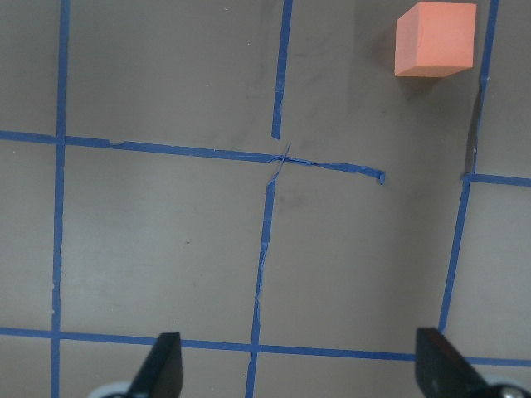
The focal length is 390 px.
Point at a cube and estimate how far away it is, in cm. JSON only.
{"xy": [434, 31], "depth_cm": 38.4}
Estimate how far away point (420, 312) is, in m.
0.494
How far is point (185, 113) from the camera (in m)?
0.444
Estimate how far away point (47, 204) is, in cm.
45.2
